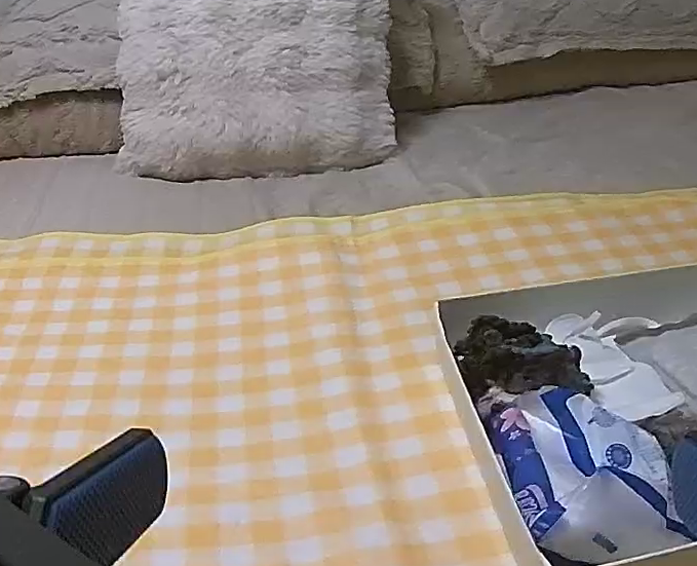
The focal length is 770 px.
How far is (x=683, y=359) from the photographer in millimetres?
513

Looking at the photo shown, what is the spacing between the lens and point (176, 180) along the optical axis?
0.94 metres

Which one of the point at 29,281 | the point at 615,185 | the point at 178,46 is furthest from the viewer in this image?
the point at 178,46

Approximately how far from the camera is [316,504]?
17.79 inches

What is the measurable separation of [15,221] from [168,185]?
7.70 inches

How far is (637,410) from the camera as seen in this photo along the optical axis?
0.47 metres

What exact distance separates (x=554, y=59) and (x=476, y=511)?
2.823 ft

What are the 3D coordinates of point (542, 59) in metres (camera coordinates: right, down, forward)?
(0.292, -0.341, 1.106)

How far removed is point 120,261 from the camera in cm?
74.4

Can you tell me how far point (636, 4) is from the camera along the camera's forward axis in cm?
111.7

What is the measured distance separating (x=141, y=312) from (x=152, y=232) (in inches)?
6.12

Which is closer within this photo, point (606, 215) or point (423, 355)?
point (423, 355)

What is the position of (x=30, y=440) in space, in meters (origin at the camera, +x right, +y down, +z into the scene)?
(-0.226, 0.111, 0.503)

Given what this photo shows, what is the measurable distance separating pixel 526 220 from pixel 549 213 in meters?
0.03

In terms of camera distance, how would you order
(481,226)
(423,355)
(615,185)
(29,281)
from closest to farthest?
(423,355) → (29,281) → (481,226) → (615,185)

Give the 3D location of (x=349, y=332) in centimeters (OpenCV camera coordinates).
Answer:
(0.1, 4.0, 62.3)

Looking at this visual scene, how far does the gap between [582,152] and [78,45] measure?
69.1 centimetres

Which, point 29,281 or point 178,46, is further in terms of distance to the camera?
point 178,46

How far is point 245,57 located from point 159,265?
306 mm

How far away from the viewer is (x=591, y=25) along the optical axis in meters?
1.10

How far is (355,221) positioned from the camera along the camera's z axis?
79.4 cm

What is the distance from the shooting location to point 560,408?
419 mm
